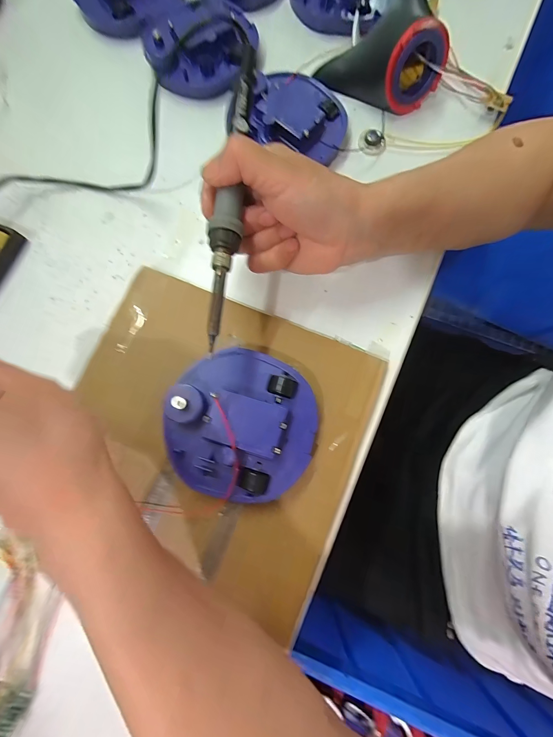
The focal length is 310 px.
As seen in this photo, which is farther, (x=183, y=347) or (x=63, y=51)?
(x=63, y=51)

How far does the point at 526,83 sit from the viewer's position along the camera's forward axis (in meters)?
0.60

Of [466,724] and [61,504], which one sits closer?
[61,504]

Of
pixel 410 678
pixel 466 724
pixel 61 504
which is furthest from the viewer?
pixel 410 678

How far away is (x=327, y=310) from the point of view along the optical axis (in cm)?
26.7

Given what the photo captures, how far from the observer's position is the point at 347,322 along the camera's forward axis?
0.27 metres

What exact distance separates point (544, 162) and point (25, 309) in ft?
1.41

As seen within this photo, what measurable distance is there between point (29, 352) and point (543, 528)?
396 millimetres

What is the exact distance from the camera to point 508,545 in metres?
0.20

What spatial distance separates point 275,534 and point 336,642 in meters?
0.30

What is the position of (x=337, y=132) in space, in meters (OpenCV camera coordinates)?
(0.057, -0.221, 0.286)

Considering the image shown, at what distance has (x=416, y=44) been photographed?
0.26 metres

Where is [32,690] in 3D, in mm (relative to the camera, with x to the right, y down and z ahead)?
(-166, 219, 208)

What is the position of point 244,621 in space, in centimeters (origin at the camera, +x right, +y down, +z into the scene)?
(-1.8, 14.1, 17.0)

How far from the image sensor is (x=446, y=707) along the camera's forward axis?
369mm

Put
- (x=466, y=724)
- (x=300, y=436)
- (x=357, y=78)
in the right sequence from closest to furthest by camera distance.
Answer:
(x=300, y=436) < (x=357, y=78) < (x=466, y=724)

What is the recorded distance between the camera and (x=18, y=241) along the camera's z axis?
0.881ft

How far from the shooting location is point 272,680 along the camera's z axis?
0.501 ft

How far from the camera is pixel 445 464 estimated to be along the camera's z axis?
0.31 metres

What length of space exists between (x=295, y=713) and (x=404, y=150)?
0.43 m

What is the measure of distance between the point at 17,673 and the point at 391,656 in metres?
0.45

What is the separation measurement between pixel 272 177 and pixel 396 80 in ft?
0.70

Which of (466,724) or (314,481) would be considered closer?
(314,481)
